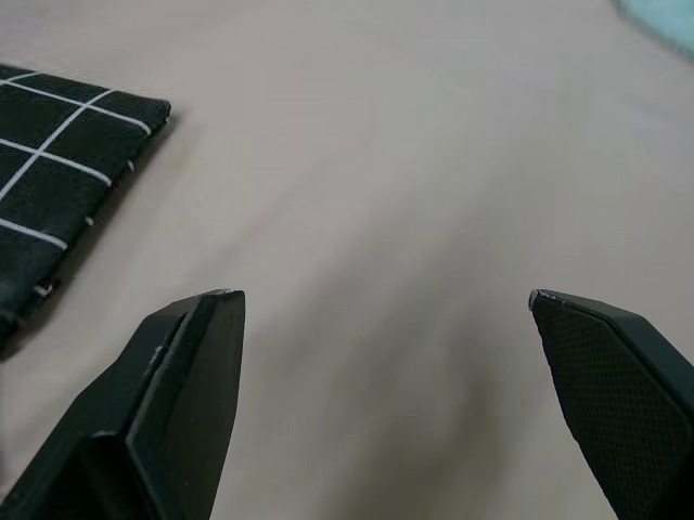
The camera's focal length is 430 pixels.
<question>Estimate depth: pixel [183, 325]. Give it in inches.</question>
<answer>2.8 inches.</answer>
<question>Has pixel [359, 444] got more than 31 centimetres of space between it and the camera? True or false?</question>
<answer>False.</answer>
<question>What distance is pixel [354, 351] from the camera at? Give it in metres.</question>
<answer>0.151 metres.</answer>
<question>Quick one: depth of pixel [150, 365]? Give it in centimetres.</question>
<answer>6.1 centimetres.</answer>
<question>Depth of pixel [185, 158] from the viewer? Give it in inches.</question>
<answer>7.8 inches.</answer>
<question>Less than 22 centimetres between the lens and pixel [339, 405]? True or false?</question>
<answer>True.</answer>
